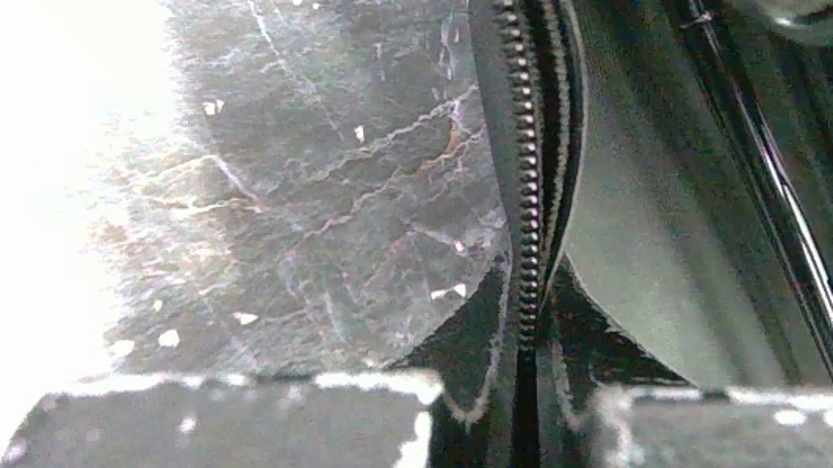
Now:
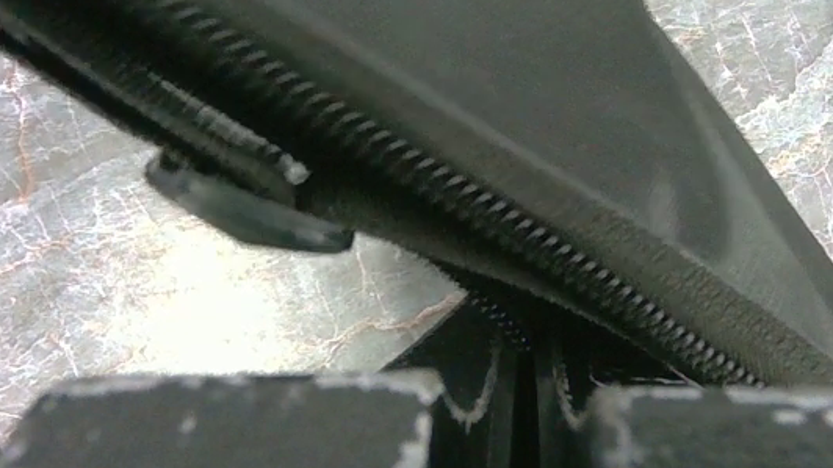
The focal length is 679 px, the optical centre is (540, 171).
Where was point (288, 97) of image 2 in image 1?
moved
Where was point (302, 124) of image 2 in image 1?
moved
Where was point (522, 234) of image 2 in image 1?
moved
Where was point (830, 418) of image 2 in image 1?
on the gripper
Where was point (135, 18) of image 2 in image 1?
moved
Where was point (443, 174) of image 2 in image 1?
moved
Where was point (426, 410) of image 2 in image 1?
on the gripper
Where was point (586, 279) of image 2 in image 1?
moved
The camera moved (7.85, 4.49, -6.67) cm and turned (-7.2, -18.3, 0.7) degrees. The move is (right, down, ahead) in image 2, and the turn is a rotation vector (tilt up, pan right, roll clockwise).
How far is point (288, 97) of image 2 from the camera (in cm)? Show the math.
In image 1: it moved, so can't triangulate
Depth ≈ 7.1 cm
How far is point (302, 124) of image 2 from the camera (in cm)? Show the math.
In image 1: it moved, so can't triangulate
Depth ≈ 7.3 cm
